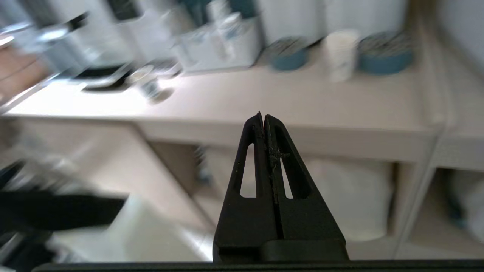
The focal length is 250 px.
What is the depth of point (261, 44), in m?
0.852
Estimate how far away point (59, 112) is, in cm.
99.4
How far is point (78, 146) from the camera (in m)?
1.110
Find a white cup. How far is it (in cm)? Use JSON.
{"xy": [342, 40], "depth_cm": 57.0}
